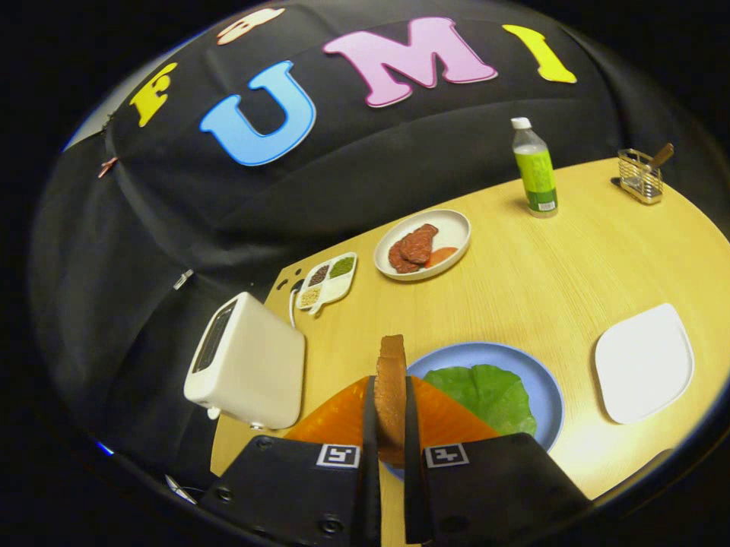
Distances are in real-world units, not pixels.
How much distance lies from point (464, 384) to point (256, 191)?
2.409 ft

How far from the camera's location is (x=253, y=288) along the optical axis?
0.96 m

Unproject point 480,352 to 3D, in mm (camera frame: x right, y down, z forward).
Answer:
(125, 99, 238)

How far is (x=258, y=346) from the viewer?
1.077 feet

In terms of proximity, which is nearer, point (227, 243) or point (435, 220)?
point (435, 220)

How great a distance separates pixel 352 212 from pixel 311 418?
2.131ft

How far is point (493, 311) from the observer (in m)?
0.29

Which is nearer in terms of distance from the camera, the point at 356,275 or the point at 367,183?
the point at 356,275

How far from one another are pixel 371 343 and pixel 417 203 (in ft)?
1.48

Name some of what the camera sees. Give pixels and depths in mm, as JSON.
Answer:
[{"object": "blue plate", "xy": [547, 395], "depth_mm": 162}, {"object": "bread", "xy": [391, 395], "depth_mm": 109}, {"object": "toaster", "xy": [245, 365], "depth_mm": 288}, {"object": "greens", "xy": [490, 395], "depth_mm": 186}]

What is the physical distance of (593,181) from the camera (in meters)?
0.34

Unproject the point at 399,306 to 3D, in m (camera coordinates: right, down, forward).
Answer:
(0.056, 0.062, 0.399)

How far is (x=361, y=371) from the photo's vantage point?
0.33 metres

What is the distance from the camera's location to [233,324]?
1.015 feet

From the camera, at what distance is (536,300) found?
0.868 feet

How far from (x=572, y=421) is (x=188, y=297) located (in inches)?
45.14

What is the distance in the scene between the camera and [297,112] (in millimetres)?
475

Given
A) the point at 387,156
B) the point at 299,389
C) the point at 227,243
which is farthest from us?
the point at 227,243
